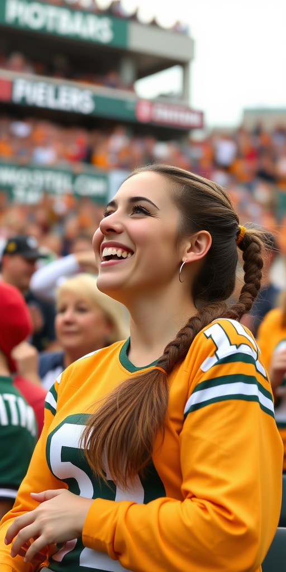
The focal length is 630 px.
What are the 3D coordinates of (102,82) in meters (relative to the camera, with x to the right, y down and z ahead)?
(-1.13, -5.67, 17.62)

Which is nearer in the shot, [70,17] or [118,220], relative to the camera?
[118,220]

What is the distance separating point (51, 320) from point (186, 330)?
3360 millimetres

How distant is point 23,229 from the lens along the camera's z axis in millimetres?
6309

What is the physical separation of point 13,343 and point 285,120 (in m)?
23.7

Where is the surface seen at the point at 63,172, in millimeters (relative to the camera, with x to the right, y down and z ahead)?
(-1394, -2005, 11125)

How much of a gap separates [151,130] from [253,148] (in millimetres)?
2879

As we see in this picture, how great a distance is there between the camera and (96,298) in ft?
11.0

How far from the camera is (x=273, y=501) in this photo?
1.31 metres

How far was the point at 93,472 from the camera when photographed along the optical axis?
1421mm

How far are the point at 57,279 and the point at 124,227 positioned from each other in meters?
3.01

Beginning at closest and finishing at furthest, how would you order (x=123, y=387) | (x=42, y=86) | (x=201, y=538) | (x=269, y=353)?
(x=201, y=538)
(x=123, y=387)
(x=269, y=353)
(x=42, y=86)

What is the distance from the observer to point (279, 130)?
1831 centimetres

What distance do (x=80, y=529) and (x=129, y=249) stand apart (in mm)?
656

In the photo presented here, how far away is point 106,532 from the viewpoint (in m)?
1.26

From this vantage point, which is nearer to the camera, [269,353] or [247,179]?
[269,353]

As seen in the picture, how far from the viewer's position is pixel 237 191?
46.9ft

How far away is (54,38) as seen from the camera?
1720cm

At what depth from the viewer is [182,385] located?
135 centimetres

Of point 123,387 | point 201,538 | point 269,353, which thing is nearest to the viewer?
point 201,538

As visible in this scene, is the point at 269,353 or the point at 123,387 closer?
the point at 123,387

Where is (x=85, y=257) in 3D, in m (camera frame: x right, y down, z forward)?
(-0.42, -0.21, 4.54)

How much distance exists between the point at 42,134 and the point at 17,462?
476 inches
